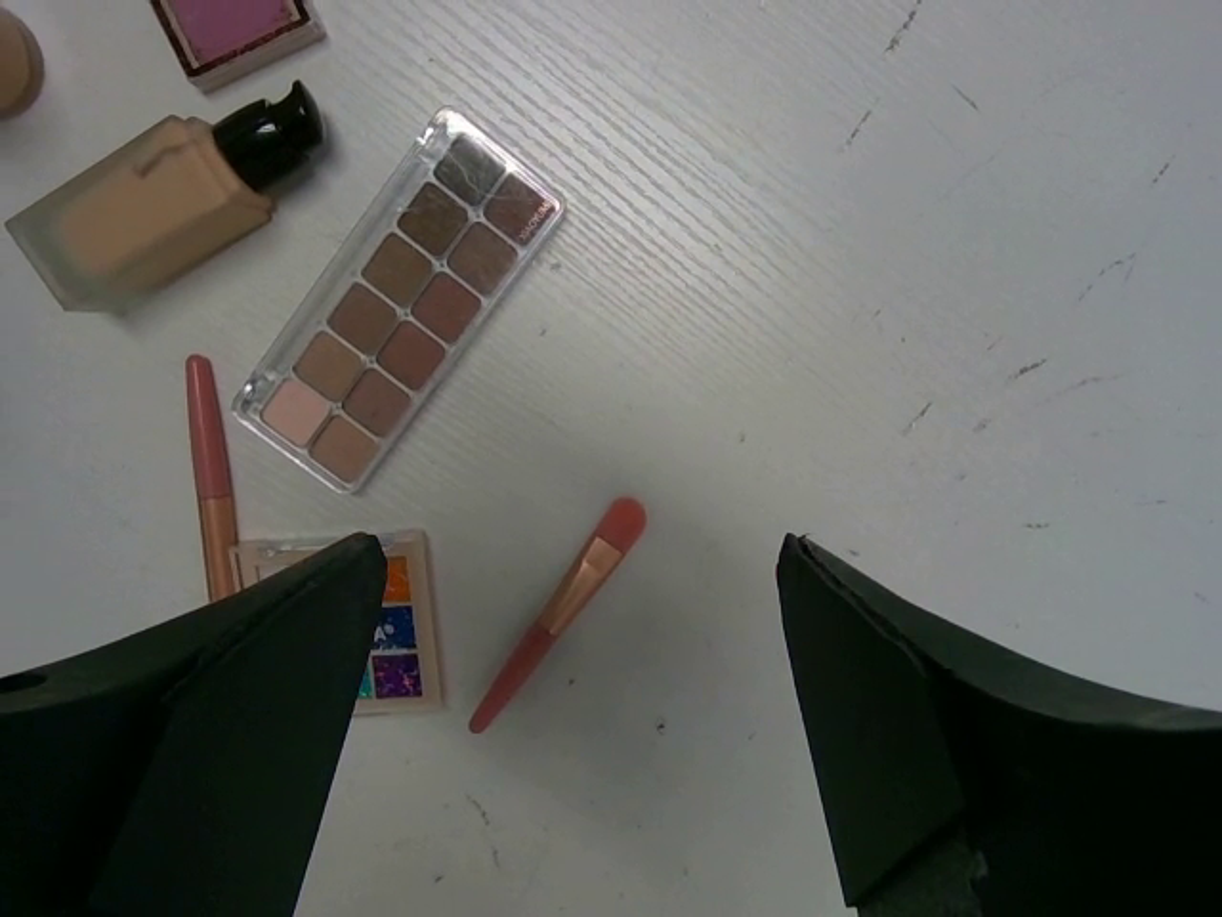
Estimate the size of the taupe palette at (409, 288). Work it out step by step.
True span ≈ 13.2 cm
Opposite edges: (288, 453), (508, 155)
Span in the image = √((508 - 288)² + (453 - 155)²) = 370 px
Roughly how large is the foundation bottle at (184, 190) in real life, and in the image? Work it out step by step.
True span ≈ 10.1 cm
Opposite edges: (42, 277), (316, 110)
Span in the image = √((316 - 42)² + (277 - 110)²) = 321 px
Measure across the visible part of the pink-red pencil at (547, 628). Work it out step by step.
True span ≈ 11.0 cm
Opposite edges: (474, 732), (639, 500)
Span in the image = √((639 - 474)² + (732 - 500)²) = 285 px
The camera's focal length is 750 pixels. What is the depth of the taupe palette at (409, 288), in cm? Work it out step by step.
Distance = focal length · true span / span in the image = 750 · 13.2 / 370 = 26.8 cm
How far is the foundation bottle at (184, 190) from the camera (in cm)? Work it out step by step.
Distance = focal length · true span / span in the image = 750 · 10.1 / 321 = 23.6 cm
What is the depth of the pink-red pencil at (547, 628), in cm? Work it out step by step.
Distance = focal length · true span / span in the image = 750 · 11.0 / 285 = 28.9 cm
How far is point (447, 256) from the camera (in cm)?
26.1
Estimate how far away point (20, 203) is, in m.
0.256
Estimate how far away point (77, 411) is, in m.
0.270
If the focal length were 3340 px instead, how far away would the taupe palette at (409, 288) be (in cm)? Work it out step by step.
Distance = focal length · true span / span in the image = 3340 · 13.2 / 370 = 119.2 cm
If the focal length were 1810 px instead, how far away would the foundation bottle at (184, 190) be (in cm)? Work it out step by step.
Distance = focal length · true span / span in the image = 1810 · 10.1 / 321 = 57.0 cm
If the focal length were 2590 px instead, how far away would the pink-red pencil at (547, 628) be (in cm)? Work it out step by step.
Distance = focal length · true span / span in the image = 2590 · 11.0 / 285 = 100.0 cm
